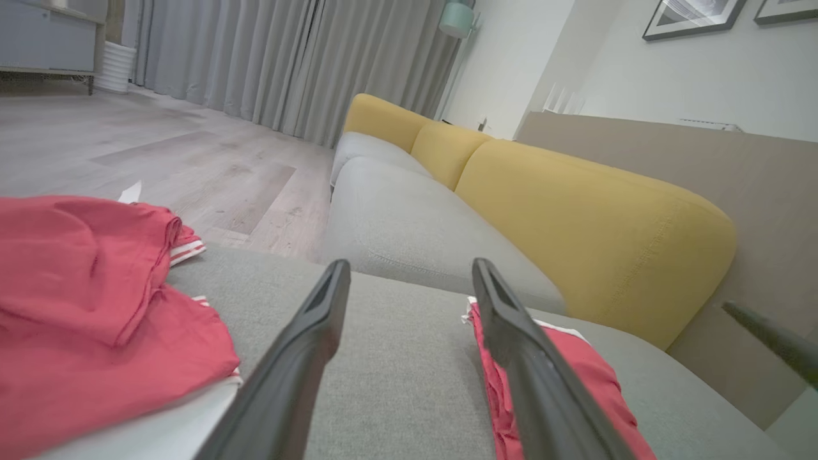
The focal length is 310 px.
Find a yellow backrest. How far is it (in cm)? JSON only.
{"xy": [629, 240], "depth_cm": 70.8}
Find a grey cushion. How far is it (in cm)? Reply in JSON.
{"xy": [401, 409], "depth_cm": 23.3}
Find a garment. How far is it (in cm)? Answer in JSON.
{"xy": [115, 345], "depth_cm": 18.1}
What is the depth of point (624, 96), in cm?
150.9
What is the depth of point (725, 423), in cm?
39.8
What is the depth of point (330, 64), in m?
3.156
